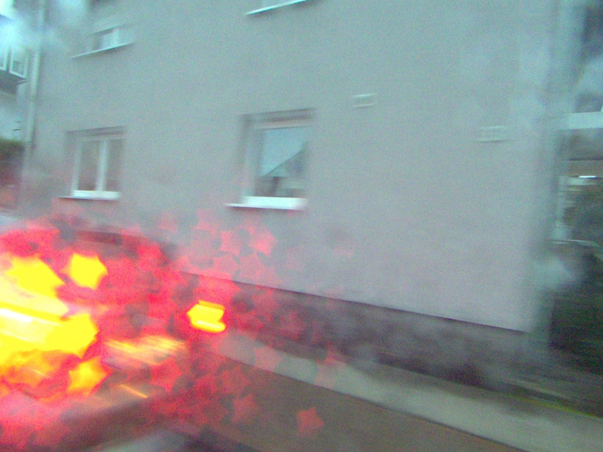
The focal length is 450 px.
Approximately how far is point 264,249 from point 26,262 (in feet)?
13.4

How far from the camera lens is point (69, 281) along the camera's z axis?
106 inches

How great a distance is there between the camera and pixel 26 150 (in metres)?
9.55

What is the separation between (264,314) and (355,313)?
1.08 meters

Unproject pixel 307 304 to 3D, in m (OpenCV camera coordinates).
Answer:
(0.06, 0.88, 5.15)

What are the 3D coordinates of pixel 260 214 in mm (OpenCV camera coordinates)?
(-584, -154, 6313)

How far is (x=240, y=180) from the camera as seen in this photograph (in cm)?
668

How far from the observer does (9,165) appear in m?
9.37

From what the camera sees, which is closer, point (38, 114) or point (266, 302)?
point (266, 302)

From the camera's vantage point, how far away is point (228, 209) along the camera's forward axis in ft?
21.6

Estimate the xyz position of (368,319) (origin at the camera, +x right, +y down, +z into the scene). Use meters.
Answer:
(0.68, 0.92, 4.53)

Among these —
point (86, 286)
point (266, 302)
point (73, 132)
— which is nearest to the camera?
point (86, 286)

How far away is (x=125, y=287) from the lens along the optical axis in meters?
2.81

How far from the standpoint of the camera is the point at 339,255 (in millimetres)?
5571

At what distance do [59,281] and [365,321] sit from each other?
2.92 m

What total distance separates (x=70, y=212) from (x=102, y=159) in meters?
1.20

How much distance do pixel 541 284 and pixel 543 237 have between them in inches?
18.7

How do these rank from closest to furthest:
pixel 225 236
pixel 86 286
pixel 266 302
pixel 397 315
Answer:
1. pixel 86 286
2. pixel 397 315
3. pixel 266 302
4. pixel 225 236

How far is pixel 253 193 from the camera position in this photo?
6709mm

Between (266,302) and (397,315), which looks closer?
(397,315)

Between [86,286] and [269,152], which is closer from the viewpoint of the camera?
[86,286]

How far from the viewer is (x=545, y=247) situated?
15.6 feet

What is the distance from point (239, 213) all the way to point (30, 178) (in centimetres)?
595
